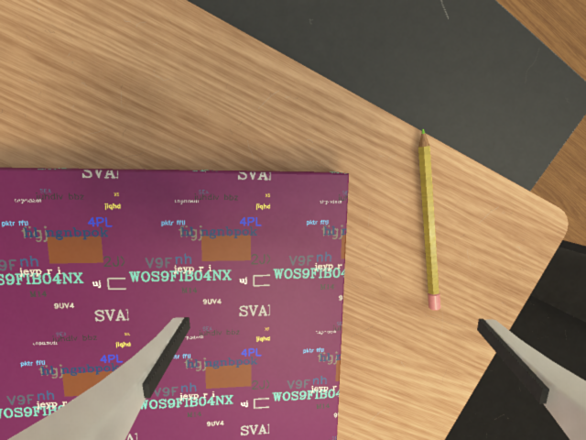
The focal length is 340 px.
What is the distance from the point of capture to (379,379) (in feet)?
0.788

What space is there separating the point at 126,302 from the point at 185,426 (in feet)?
0.276

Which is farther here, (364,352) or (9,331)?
(364,352)

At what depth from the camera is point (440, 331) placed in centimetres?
23.9

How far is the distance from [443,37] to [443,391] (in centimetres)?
24.2

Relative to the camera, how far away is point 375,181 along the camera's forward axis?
21.4 cm

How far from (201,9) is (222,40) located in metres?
0.019

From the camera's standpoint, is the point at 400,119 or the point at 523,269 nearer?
the point at 400,119

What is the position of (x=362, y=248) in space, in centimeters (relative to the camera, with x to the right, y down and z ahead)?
(4.5, 1.9, 22.1)

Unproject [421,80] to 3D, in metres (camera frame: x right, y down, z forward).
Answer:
(0.079, -0.086, 0.208)

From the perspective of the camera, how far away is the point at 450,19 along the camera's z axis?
0.204 m

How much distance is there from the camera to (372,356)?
0.236 metres

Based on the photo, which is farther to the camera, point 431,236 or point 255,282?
point 431,236

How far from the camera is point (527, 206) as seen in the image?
22.9 cm

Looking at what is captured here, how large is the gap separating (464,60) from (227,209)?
172mm

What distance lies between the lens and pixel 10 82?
18.3 cm

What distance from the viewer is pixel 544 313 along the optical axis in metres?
0.532
